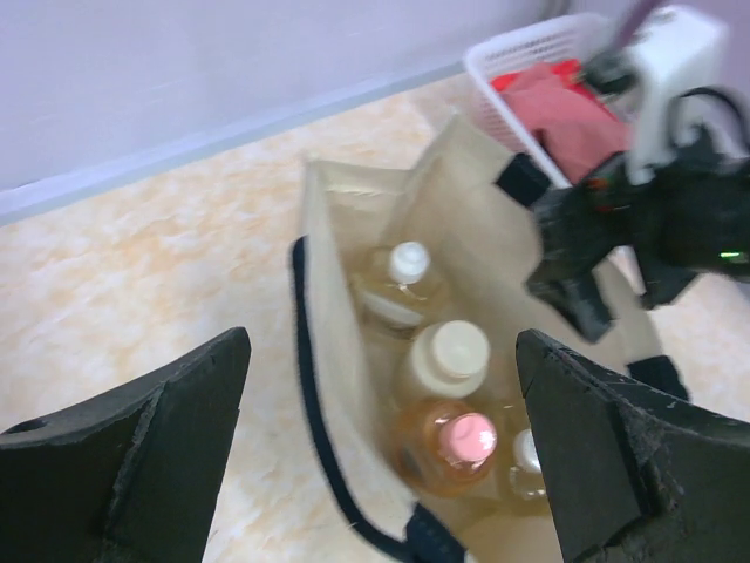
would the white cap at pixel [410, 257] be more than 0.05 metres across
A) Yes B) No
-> B)
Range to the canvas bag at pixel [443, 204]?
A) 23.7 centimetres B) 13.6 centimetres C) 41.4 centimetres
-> C)
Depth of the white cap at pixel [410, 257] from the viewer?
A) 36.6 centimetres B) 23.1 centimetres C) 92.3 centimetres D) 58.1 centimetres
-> A)
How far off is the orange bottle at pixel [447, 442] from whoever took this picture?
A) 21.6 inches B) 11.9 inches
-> B)
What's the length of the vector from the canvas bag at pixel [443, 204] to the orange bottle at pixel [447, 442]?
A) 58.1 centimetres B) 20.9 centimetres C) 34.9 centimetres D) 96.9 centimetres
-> B)
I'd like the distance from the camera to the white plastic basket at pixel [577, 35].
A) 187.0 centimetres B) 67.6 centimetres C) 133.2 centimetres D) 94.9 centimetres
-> B)
